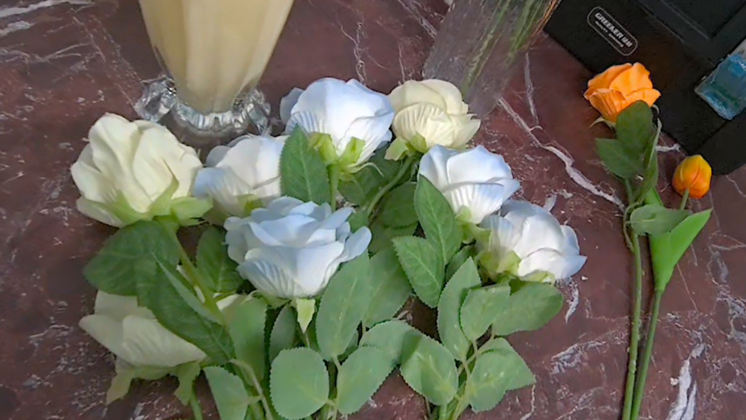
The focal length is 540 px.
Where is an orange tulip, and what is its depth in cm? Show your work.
Position in the image: (619, 87)
Opposite edges: (594, 106), (649, 76)
Size in the image = √((649 − 594)² + (106 − 76)²) = 63 px
True size ≈ 6.2 cm
Depth = focal length × true size ÷ size in the image = 540 × 6.2 ÷ 63 = 53.1 cm
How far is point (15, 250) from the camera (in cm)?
32.0
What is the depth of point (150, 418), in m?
0.300
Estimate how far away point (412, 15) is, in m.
0.570
